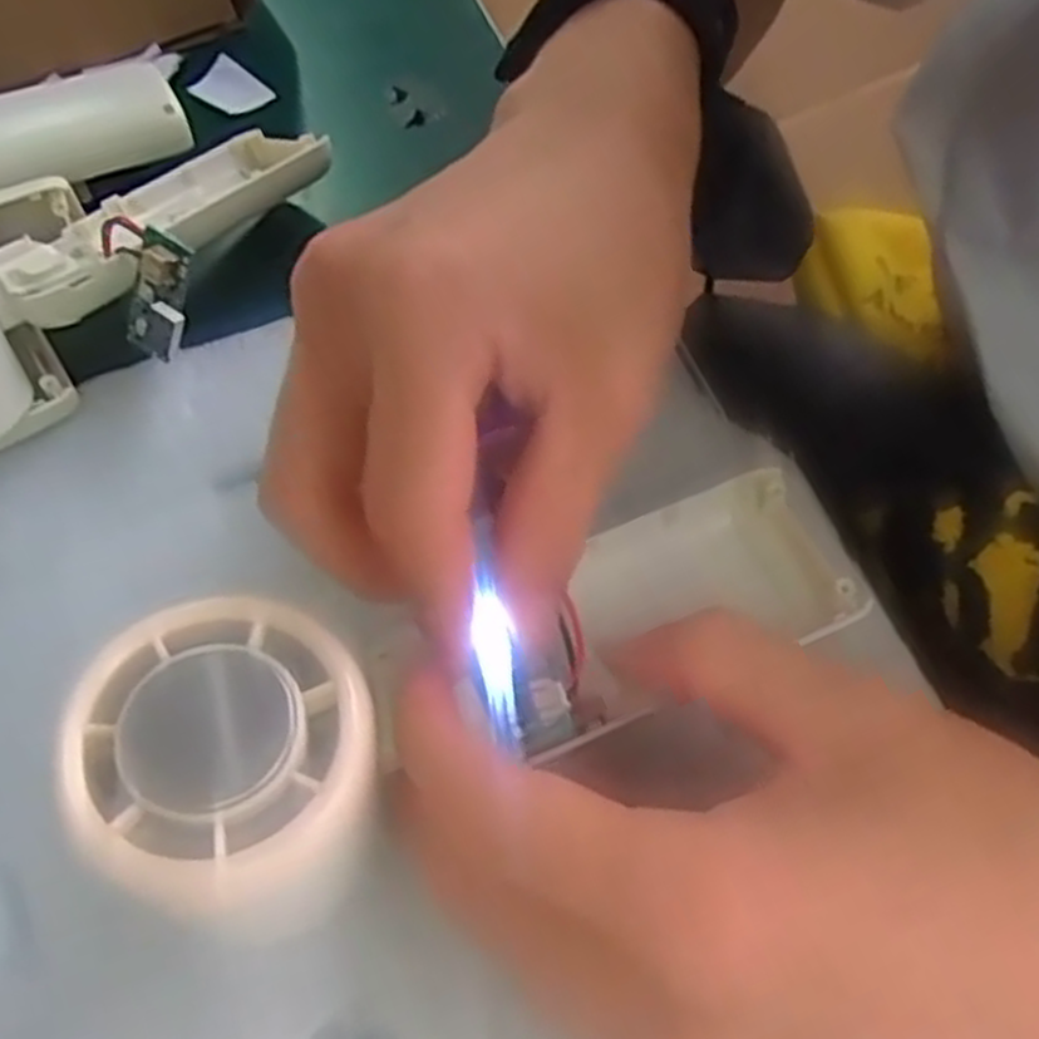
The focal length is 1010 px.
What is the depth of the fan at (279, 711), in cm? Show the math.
Edge pixels: (82, 861), (783, 474)
Real size ≈ 16.4 cm
Apparent size = √((783 − 82)² + (861 − 474)²) = 801 px
Depth = focal length × real size / apparent size = 1010 × 16.4 / 801 = 20.7 cm
